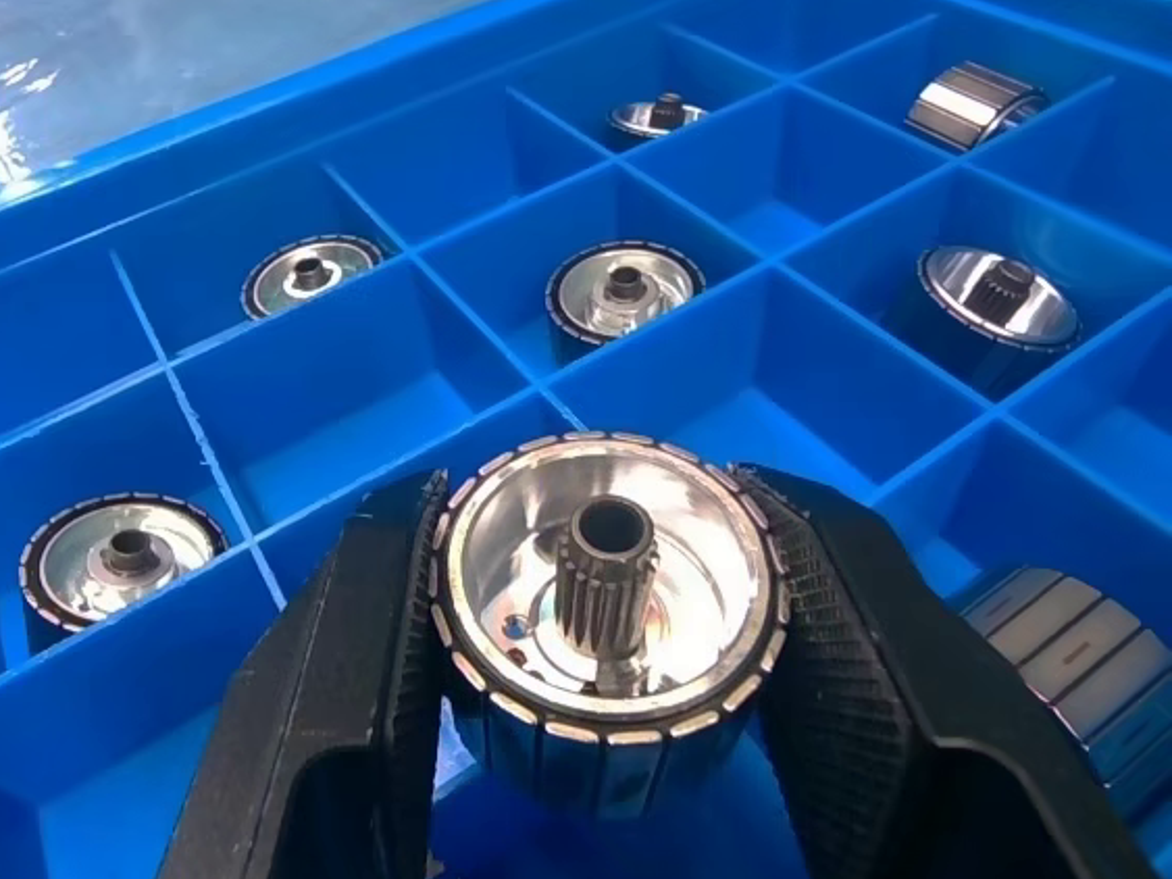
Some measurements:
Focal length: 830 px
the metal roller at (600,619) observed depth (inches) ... 2.9
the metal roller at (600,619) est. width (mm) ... 33
